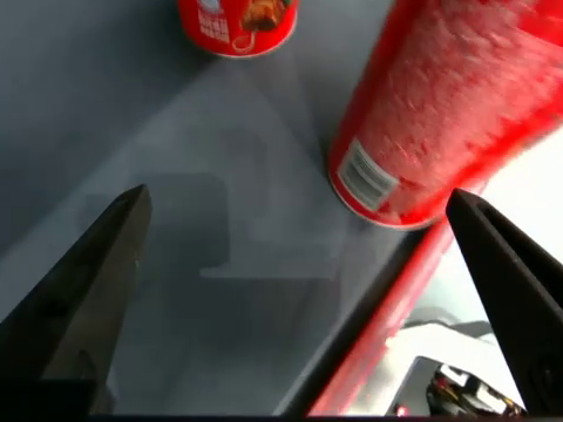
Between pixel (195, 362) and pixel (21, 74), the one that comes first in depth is pixel (195, 362).
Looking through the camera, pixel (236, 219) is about 184 mm away.
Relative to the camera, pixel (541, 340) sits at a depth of 84 mm.
